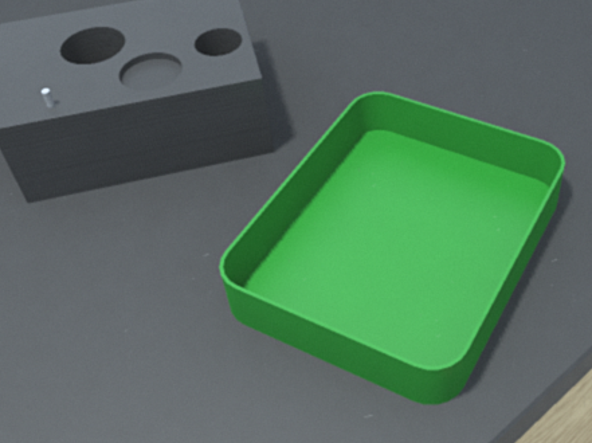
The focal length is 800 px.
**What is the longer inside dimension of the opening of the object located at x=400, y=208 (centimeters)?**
18.5

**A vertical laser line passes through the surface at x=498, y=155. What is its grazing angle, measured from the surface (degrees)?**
0

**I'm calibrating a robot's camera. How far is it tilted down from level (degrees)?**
47

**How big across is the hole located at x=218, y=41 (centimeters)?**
3.3

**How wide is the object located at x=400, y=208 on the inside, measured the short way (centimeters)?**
14.7

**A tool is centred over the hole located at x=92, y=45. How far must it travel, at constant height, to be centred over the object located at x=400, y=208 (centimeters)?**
24.8

